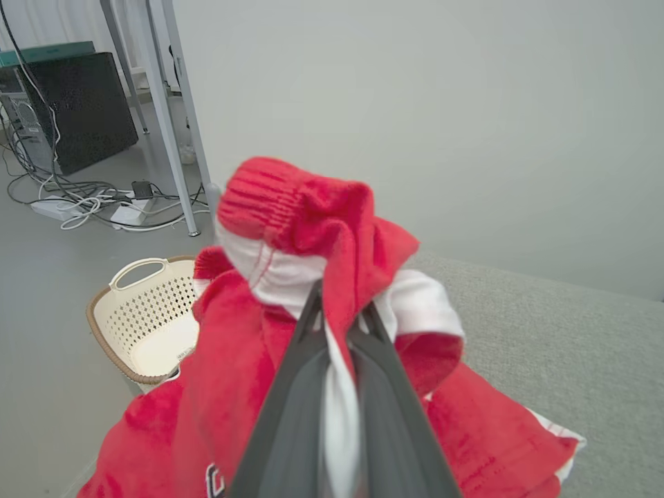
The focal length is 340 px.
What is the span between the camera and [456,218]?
63.6 cm

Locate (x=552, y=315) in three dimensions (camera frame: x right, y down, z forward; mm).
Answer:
(180, 55, 264)

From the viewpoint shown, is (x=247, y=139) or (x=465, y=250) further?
(x=247, y=139)

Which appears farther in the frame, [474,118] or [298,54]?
[298,54]

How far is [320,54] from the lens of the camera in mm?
593

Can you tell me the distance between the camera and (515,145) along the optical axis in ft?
1.749

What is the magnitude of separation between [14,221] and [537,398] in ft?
5.542

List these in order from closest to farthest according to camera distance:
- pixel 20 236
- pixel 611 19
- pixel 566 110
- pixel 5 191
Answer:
pixel 611 19 < pixel 566 110 < pixel 20 236 < pixel 5 191

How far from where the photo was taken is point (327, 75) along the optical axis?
1.986 ft

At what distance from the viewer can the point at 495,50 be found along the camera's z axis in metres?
0.484

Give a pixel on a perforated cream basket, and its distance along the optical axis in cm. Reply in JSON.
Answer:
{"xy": [144, 312], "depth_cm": 76.3}

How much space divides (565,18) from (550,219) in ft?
0.969

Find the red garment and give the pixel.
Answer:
(293, 228)

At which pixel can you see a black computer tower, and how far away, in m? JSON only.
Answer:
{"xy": [78, 103], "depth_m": 1.515}

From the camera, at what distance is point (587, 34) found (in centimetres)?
42.9

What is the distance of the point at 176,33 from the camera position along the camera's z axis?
68.0 cm

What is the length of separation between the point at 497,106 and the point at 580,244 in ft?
0.914

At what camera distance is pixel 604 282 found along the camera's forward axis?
572 millimetres

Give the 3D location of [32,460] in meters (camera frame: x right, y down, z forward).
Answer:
(-0.516, 0.365, 0.562)

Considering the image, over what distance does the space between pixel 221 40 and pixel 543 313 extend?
0.699 m
